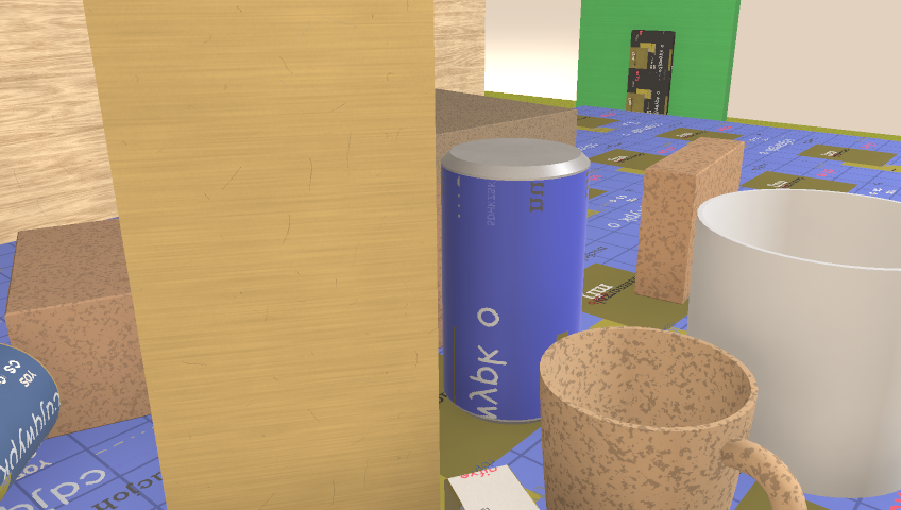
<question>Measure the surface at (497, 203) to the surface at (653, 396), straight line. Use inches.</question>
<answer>around 4.0in</answer>
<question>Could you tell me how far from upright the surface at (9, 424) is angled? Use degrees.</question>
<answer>around 22°</answer>
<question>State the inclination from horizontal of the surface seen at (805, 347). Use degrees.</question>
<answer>around 88°</answer>
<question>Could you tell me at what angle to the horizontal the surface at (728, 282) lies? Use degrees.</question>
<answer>around 89°</answer>
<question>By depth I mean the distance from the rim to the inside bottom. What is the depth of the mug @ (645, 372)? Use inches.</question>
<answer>around 2.3in</answer>
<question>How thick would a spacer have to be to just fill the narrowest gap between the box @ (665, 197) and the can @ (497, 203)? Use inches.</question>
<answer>around 4.7in</answer>
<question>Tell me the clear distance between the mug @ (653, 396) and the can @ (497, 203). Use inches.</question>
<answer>around 1.1in</answer>
